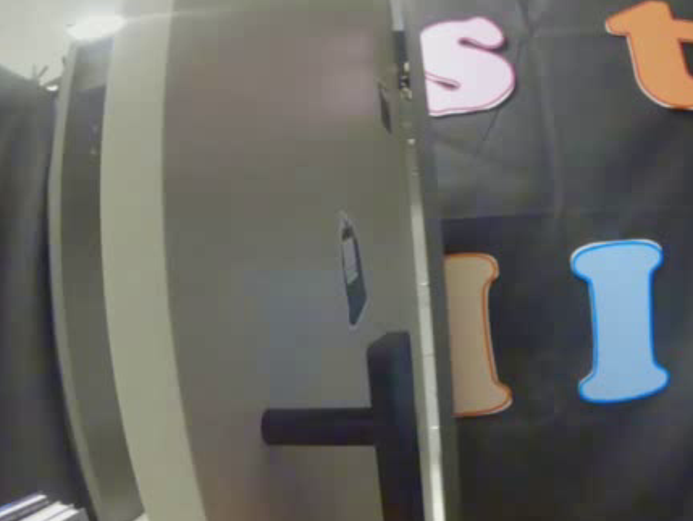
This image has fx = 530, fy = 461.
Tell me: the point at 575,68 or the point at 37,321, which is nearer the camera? From the camera's viewpoint, the closer of the point at 575,68 and the point at 37,321 is the point at 575,68.
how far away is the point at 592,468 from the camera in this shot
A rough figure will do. In this image, the depth of the point at 592,468 is roughly 73 cm.
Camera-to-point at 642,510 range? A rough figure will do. By my estimate, the point at 642,510 is 70 cm from the camera.
